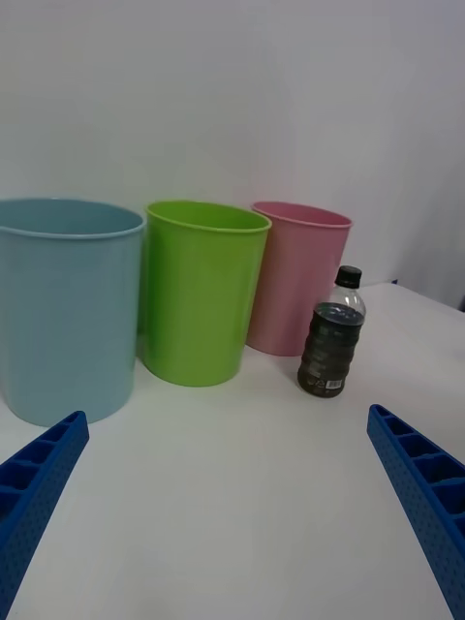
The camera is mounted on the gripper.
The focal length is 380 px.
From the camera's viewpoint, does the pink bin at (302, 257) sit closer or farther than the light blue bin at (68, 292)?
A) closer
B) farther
B

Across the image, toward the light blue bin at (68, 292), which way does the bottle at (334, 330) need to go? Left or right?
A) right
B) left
B

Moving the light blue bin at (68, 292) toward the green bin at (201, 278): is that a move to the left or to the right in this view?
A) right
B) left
A

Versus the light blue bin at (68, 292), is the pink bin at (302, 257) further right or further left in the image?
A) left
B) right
B

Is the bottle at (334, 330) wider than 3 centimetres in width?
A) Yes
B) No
A

